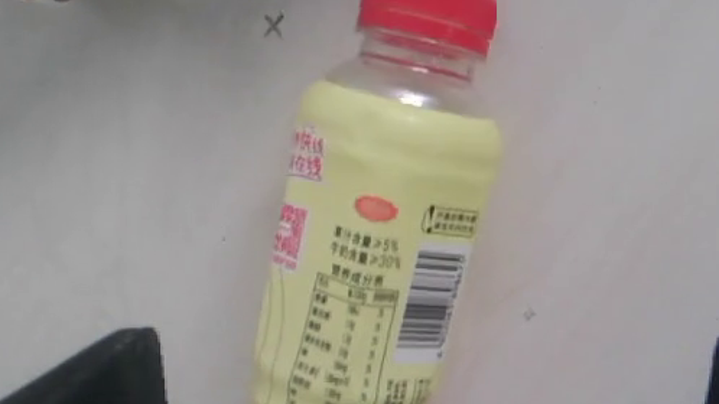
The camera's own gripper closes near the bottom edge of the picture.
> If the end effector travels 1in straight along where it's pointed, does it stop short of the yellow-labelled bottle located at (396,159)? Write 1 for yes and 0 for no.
1
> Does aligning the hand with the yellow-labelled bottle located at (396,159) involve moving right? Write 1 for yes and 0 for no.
0
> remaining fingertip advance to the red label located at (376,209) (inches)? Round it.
3in
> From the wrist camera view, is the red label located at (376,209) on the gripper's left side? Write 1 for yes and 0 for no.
1
